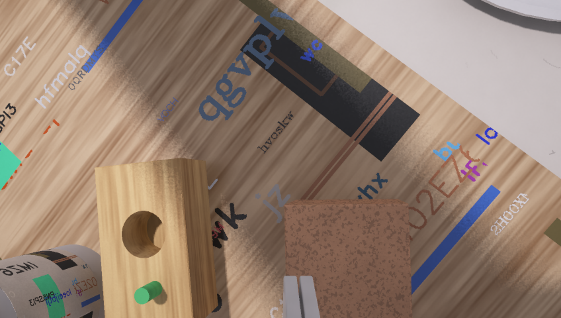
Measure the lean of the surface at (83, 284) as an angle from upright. 0°
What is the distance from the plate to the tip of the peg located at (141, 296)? 12 millimetres
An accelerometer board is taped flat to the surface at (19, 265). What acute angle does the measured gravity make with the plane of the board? 0°
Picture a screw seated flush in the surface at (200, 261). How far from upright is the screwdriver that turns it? 90°
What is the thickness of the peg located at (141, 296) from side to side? 7 millimetres
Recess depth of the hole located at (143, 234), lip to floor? 24 millimetres
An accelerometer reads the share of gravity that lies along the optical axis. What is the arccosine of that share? 10°
